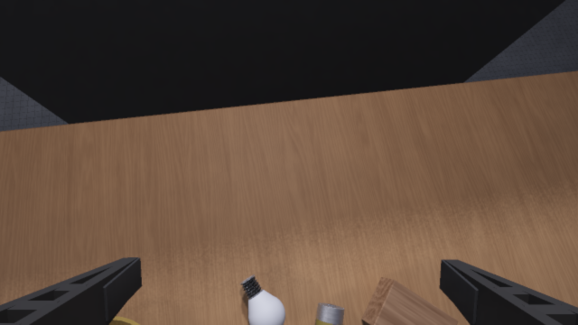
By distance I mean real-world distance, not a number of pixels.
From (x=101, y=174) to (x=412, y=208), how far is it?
1.138 feet

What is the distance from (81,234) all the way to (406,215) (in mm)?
347

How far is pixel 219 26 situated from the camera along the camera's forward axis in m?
0.51

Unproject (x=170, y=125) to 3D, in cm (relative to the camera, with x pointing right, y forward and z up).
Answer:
(-13.6, 34.0, 4.2)

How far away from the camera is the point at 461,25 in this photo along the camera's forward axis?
627 mm

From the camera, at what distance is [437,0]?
541 mm

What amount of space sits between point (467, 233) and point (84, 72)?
2.236 feet

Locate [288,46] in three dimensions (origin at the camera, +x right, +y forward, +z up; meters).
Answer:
(-0.001, 0.593, 0.232)

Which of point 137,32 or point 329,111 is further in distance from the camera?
point 137,32

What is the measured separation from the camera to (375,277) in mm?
317

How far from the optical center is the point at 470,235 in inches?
13.51

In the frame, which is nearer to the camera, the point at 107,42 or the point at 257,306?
the point at 257,306

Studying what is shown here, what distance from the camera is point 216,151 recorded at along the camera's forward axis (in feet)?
1.11

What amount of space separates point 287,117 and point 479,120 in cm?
25.4

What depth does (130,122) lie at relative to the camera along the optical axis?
336 millimetres

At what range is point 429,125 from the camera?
0.38 metres

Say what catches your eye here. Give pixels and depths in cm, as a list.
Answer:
- block [402,307]: 28.0 cm
- bulb [262,304]: 27.0 cm
